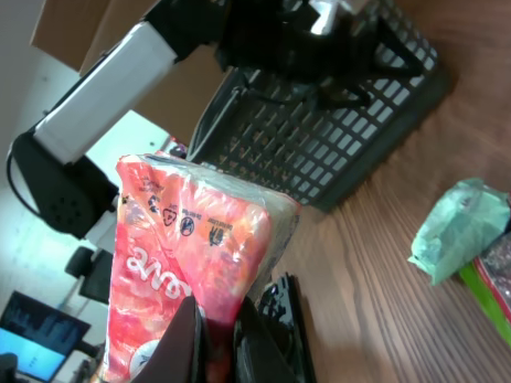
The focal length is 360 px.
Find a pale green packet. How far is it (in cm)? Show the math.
Location: (464, 224)
Endpoints: (419, 267), (495, 191)
Size in the image = √((495 − 419)² + (267 − 191)²) = 107 px
Actual size ≈ 10.4 cm
Distance = focal length × actual size / size in the image = 360 × 10.4 / 107 = 35.0 cm
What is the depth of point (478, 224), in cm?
35.4
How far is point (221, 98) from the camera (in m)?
0.82
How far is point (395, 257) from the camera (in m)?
0.47
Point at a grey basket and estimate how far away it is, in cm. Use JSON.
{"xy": [305, 151], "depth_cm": 61.1}
